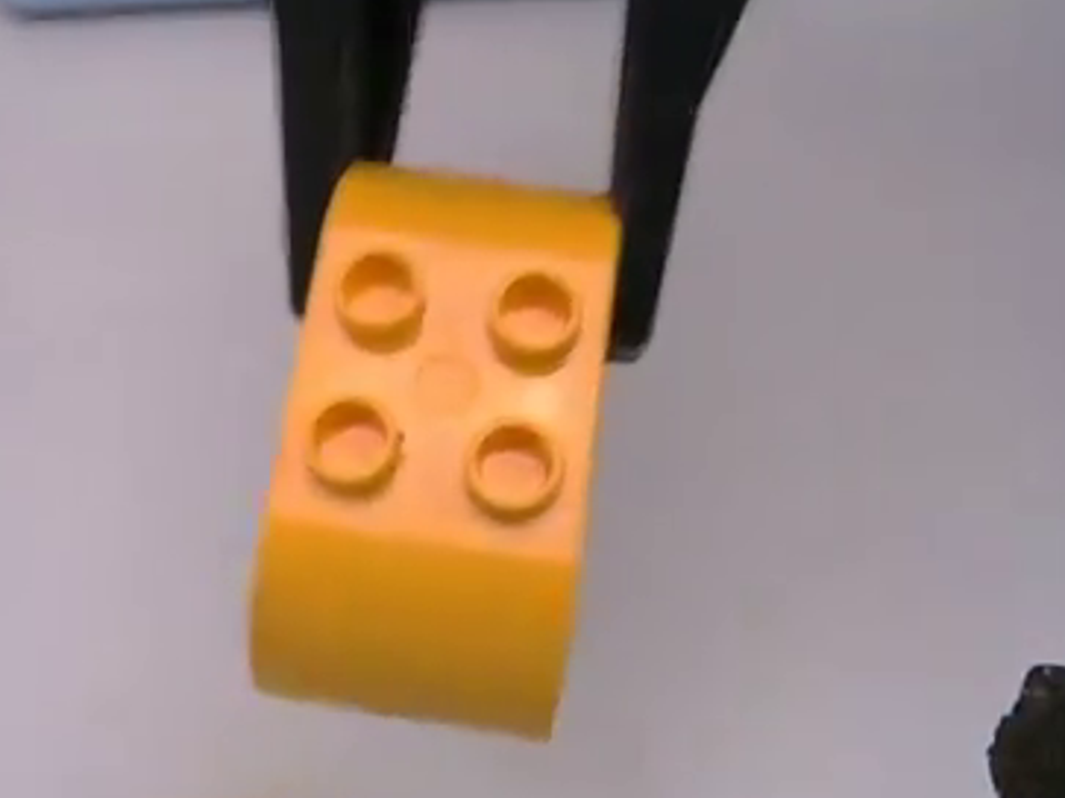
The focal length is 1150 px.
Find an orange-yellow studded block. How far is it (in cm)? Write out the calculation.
Position in the image: (432, 470)
Endpoints: (396, 714), (479, 181)
Apparent size = √((479 - 396)² + (714 - 181)²) = 539 px
True size ≈ 5.6 cm
Depth = focal length × true size / apparent size = 1150 × 5.6 / 539 = 11.9 cm
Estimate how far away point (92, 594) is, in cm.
35.7
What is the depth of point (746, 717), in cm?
31.2
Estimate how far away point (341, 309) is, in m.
0.12
